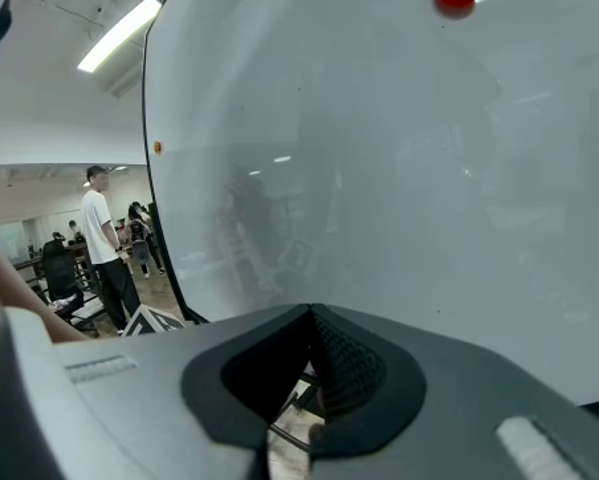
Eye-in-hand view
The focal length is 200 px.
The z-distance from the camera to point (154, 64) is 13.4 in.
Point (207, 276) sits 16.0 in from the camera.
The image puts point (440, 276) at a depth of 5.6 in.
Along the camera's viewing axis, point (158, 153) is 16.3 in out.
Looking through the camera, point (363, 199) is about 6.3 in away.
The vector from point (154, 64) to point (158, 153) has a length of 10.0 in.
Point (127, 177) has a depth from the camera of 138.1 in.
